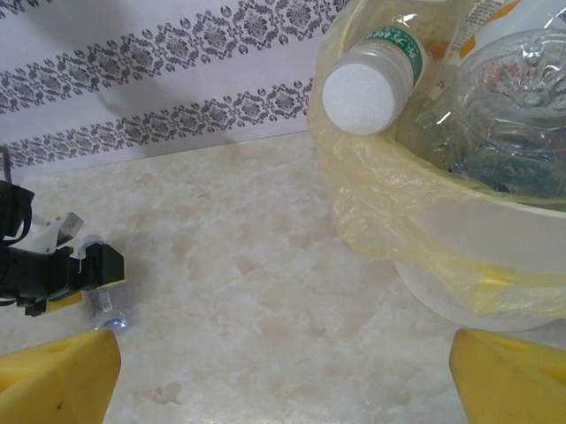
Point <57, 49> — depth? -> Close to 50.6 centimetres.
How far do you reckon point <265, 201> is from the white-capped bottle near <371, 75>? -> Around 41.6 centimetres, point to point.
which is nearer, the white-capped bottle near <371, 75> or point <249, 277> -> The white-capped bottle near <371, 75>, it seems.
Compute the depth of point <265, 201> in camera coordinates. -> Its depth is about 56.5 centimetres.
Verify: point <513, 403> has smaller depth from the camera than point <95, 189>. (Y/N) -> Y.
